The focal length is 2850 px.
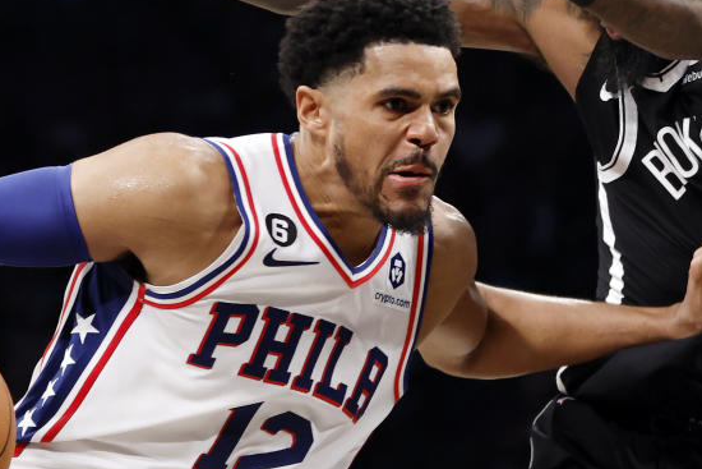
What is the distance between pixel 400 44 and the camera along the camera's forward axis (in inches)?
241

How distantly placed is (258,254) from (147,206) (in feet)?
1.06

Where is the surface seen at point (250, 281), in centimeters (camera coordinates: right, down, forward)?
(-21, 10, 603)

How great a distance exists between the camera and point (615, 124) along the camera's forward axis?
260 inches

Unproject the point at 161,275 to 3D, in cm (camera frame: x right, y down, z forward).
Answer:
(-40, 9, 600)

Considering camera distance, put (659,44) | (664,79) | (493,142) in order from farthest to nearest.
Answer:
(493,142)
(664,79)
(659,44)

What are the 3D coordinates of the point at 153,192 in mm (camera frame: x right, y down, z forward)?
(-404, -86, 5842)

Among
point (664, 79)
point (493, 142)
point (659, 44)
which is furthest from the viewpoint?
point (493, 142)

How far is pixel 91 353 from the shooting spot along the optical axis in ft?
20.0

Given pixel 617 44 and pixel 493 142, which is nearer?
pixel 617 44

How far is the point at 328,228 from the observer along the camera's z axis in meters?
6.29

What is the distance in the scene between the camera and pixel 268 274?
19.9 feet

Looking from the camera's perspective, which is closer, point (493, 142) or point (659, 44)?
point (659, 44)

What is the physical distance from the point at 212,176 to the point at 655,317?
1.14 metres

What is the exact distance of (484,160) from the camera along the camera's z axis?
19575 millimetres

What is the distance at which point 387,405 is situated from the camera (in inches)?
261

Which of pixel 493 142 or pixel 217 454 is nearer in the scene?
pixel 217 454

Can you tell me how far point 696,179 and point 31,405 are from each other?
1553 millimetres

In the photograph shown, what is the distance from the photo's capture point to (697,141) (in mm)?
6285

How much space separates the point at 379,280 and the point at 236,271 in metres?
0.47

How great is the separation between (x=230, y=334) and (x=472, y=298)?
1.18 metres

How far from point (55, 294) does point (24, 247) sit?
13.6 m

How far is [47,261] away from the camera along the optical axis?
5.90 metres
